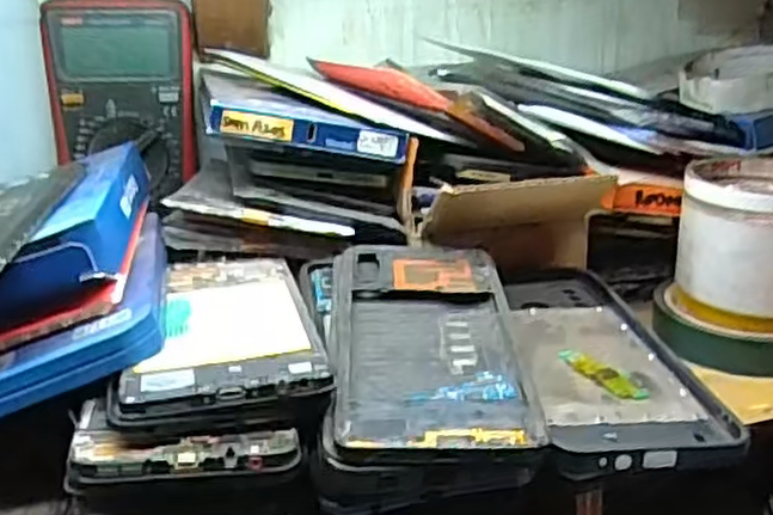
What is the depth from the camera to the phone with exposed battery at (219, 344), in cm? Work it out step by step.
Edges: (110, 388), (332, 388)
True span across the line of sight ~ 9.1 cm
Span in the image = 332 - 110 = 222 px
Focal length ~ 810 px
Distance from the camera = focal length * true span / span in the image = 810 * 9.1 / 222 = 33.2 cm
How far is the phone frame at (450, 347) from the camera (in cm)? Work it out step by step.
Edges: (332, 413), (542, 415)
True span across the line of sight ~ 8.7 cm
Span in the image = sqrt((542 - 332)**2 + (415 - 413)**2) = 210 px
Distance from the camera = focal length * true span / span in the image = 810 * 8.7 / 210 = 33.6 cm
